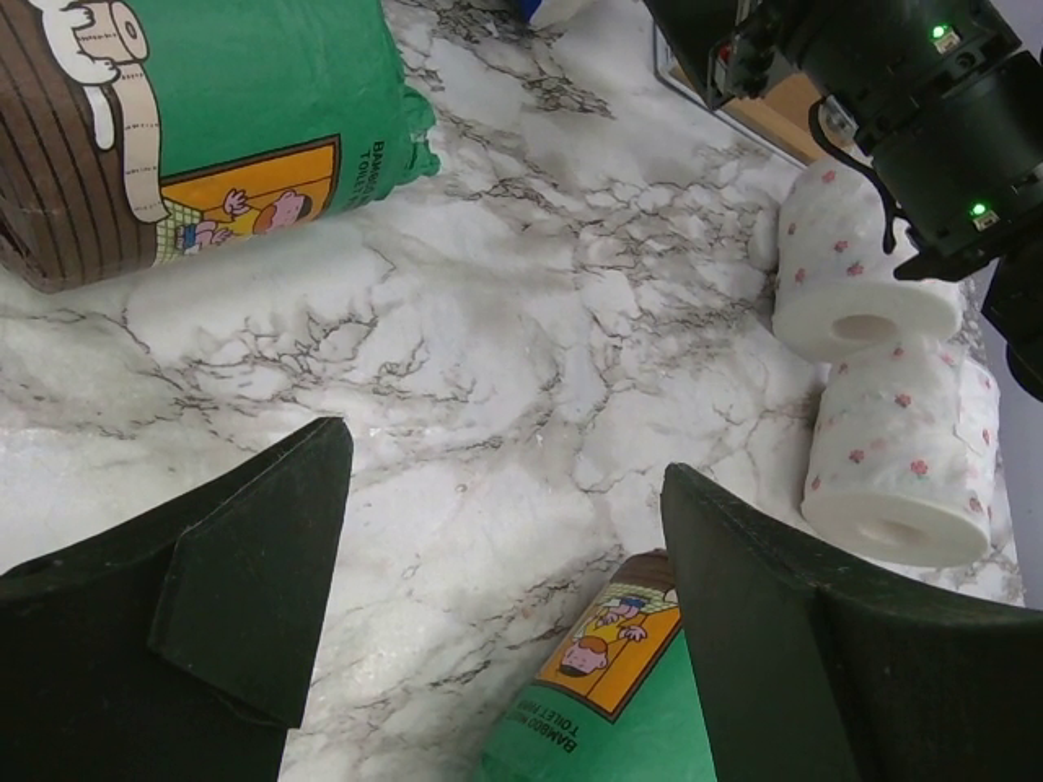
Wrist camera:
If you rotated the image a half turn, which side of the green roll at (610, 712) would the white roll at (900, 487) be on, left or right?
left

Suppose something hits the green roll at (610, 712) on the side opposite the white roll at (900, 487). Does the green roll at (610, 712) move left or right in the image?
right

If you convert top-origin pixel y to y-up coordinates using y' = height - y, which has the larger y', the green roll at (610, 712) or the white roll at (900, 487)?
the white roll

